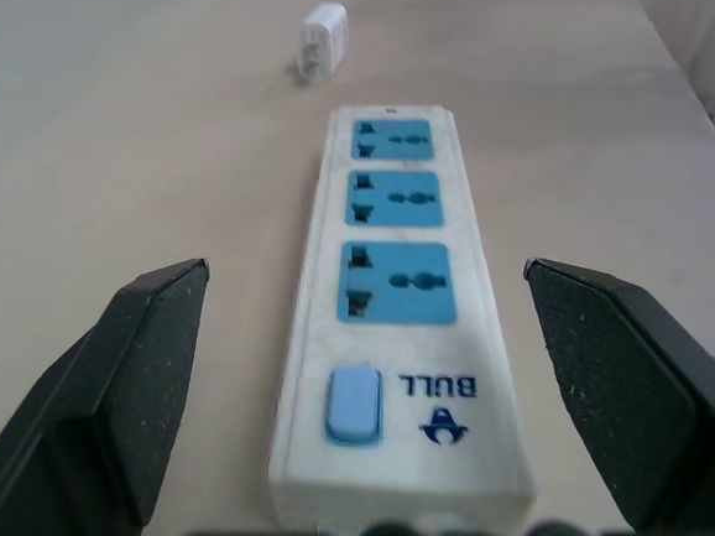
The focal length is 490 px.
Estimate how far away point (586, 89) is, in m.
0.296
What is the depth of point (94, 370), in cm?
6.2
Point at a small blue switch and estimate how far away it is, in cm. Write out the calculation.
Position in the image: (353, 412)
Edges: (353, 367), (353, 445)
Size in the image = 445 - 367 = 78 px
Real size ≈ 1.7 cm
Distance from the camera = focal length * real size / size in the image = 490 * 1.7 / 78 = 10.7 cm
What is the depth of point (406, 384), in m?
0.110
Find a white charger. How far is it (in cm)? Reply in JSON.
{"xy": [323, 31], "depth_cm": 29.7}
